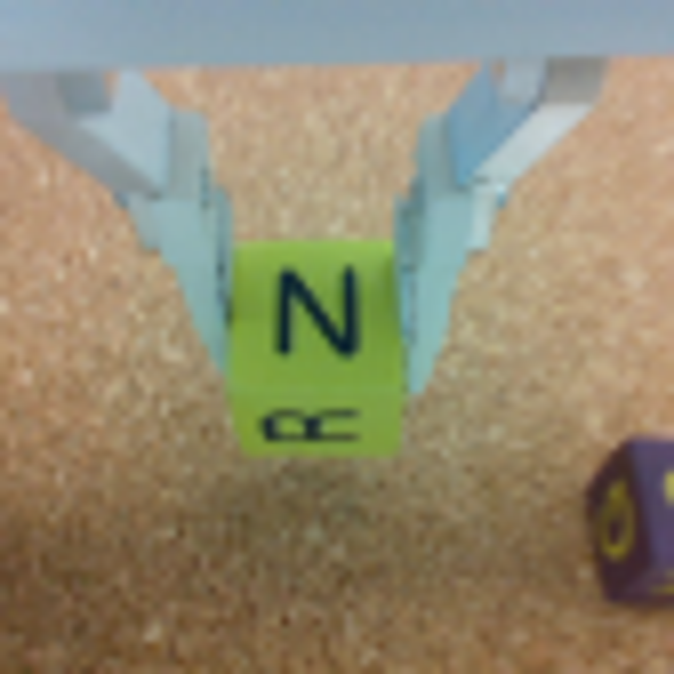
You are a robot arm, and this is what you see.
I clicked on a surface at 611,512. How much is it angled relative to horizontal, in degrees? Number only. 89
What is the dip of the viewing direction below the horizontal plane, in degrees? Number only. 58
